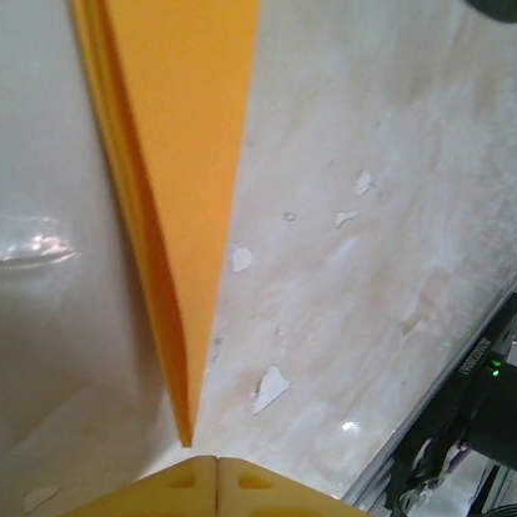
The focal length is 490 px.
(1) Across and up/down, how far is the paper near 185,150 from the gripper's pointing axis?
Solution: Left: 0.5cm, up: 6.1cm.
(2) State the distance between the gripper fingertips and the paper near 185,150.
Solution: 6.1cm.
